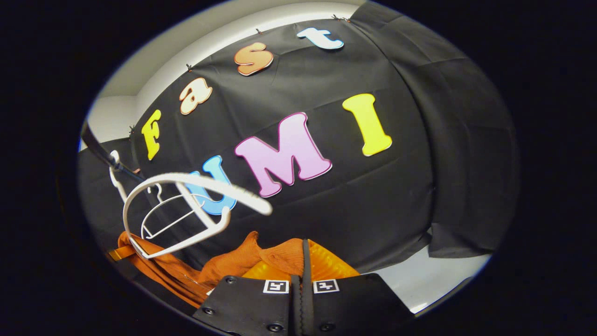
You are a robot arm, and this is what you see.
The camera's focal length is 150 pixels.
1. How far off is the spot at pixel (353, 111) from whoever took this picture in centimeters?
57.4 cm
2. Please give distance of the spot at pixel (281, 129) from the spot at pixel (292, 79). Give it in centimeters.
28.6 cm
3. please estimate depth for the spot at pixel (174, 157)
Give it in centimeters.
63.8 cm
4. how far away is the spot at pixel (292, 79) from the camera in this shot
Give it in centimeters.
56.1 cm
5. Is the spot at pixel (327, 113) nearer to the camera than the spot at pixel (340, 221), or the other way round?
the spot at pixel (327, 113)
6. What is the distance between the spot at pixel (200, 100) and the spot at pixel (340, 221), measured point to point in centimeters?
103.3 cm
